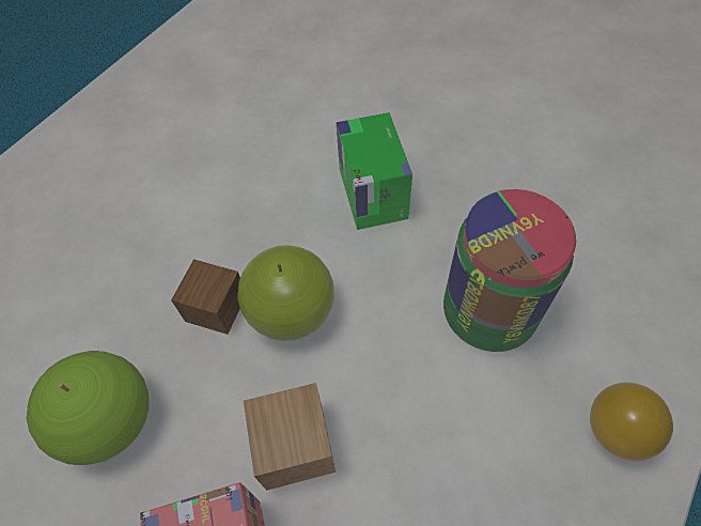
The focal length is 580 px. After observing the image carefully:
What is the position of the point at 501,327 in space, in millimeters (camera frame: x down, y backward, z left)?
(50, -442, -117)

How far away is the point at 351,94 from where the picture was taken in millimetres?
654

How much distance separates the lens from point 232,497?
364mm

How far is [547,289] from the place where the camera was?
39.8 cm

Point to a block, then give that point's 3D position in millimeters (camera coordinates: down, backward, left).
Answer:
(287, 436), at (121, -406, 43)

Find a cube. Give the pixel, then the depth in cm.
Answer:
[208, 296], 47.9 cm

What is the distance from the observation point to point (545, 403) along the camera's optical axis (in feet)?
1.53

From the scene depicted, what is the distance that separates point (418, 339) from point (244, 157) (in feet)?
0.89

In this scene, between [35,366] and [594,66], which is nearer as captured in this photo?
[35,366]

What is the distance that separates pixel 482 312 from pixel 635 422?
0.13 m

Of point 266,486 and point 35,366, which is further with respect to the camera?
point 35,366

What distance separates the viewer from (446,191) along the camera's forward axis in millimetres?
579

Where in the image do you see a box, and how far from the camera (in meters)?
(374,170), 0.506 meters

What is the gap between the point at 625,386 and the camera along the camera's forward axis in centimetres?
42.2

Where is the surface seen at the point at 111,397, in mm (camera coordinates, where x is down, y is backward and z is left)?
(94, -411, 167)

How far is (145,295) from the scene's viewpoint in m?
0.53

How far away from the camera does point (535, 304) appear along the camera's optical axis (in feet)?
1.35

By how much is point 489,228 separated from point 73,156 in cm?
45.6

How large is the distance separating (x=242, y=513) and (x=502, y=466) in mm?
201

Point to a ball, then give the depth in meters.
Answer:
[631,421], 0.402 meters

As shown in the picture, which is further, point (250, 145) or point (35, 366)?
point (250, 145)
